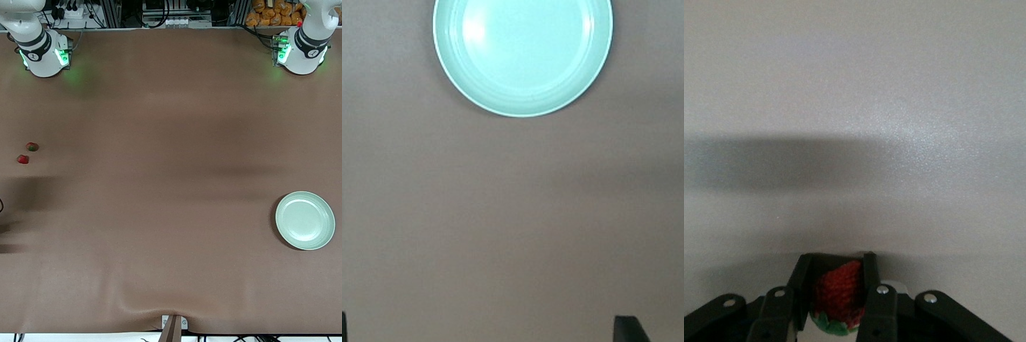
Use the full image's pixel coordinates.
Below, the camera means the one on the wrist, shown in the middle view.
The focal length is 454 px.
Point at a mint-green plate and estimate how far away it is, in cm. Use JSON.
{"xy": [522, 22], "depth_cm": 51.6}
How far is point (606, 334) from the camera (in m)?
0.62
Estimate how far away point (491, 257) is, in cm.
59.2
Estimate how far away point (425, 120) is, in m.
0.55
